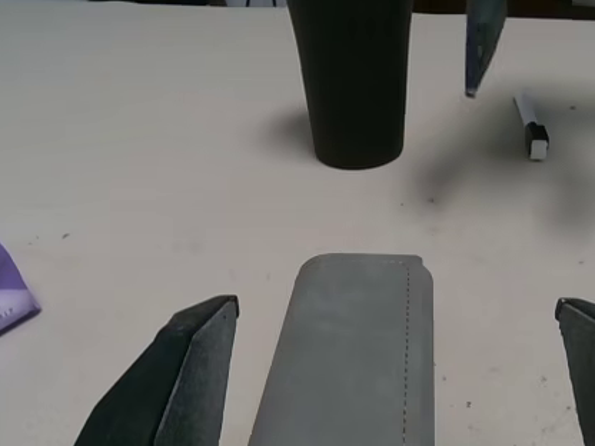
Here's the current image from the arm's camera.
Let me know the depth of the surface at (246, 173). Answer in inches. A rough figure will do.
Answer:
15 inches
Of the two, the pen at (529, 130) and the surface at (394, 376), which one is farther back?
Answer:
the pen at (529, 130)
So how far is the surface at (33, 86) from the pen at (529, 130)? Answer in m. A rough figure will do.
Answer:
0.48 meters
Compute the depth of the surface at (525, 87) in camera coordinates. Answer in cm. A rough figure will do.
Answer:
45 centimeters
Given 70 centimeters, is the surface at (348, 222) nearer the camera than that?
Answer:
yes
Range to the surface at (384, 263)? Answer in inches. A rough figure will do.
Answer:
9 inches
